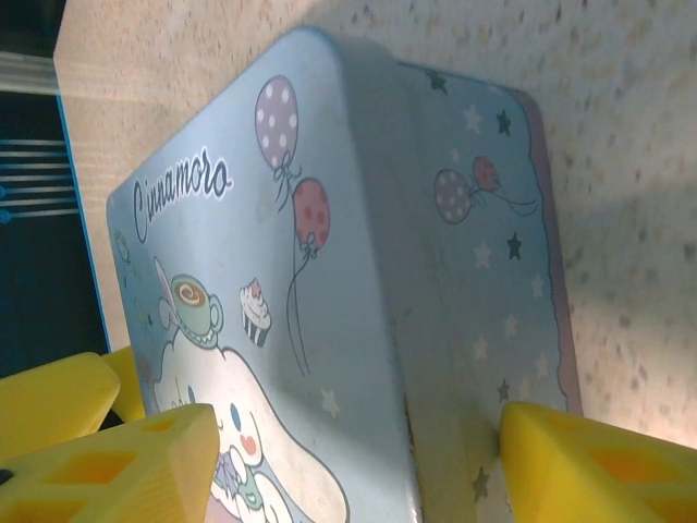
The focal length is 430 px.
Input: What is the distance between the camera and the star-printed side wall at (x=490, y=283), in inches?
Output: 3.6 inches
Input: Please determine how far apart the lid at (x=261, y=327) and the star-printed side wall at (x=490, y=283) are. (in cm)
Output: 5.2 centimetres
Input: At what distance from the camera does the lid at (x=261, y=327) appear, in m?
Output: 0.098 metres
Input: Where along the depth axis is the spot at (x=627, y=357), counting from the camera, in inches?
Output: 4.4 inches
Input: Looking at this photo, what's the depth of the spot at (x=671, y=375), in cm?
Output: 10.4 centimetres
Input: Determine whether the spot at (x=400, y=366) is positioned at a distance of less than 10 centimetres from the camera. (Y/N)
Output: Y
